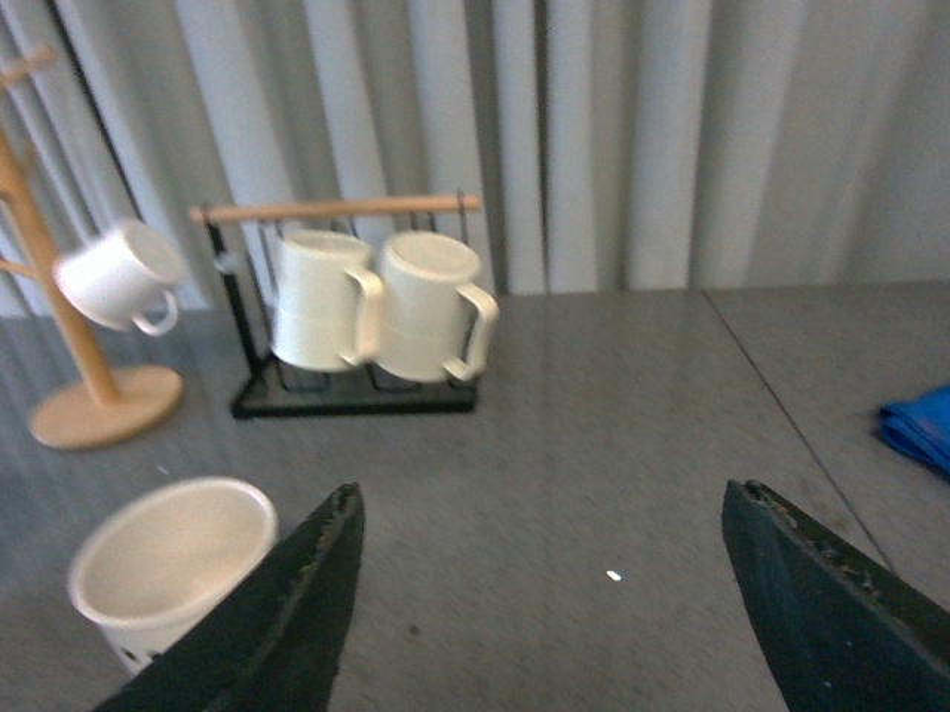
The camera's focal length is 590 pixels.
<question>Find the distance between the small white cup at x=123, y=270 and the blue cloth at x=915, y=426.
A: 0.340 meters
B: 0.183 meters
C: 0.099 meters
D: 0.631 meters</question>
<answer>D</answer>
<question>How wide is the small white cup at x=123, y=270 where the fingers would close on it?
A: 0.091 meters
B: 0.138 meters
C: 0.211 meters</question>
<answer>A</answer>
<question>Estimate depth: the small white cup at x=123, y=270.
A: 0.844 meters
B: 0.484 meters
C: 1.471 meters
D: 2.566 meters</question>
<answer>B</answer>
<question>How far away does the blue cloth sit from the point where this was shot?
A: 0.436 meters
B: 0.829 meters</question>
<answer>A</answer>
